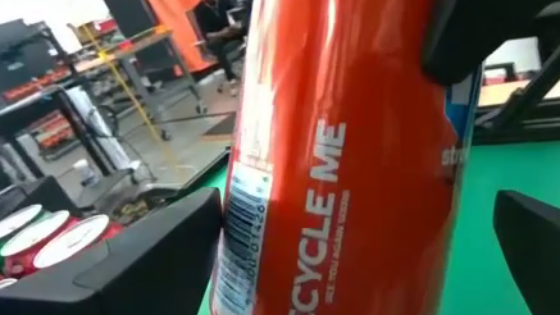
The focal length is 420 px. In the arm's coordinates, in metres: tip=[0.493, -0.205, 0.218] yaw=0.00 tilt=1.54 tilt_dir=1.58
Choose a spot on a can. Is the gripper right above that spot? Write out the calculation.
Can: pixel (349, 131)
Where the gripper would land: below the picture
Offset right in the picture ≈ 0.004 m
Offset up in the picture ≈ -0.015 m, ignoring height (the point only appears above the landing spot because of the viewpoint)
Picture right, in the arm's axes = (cos(yaw), sin(yaw)) = (cos(0.00), sin(0.00)) = (1.000, 0.000)
Picture up, in the arm's axes = (-sin(yaw), cos(yaw)) = (0.000, 1.000)
Move = offset right · picture right + offset up · picture up = 0.004 · (1.000, 0.000) + (-0.015) · (0.000, 1.000) = (0.004, -0.015) m
Goal = tip + move = (0.493, -0.205) + (0.004, -0.015) = (0.497, -0.220) m
Distance to move = √(0.004² + (-0.015)²) = 0.016 m
Lined up (within 0.02 m)? 0.016 < 0.02, so yes
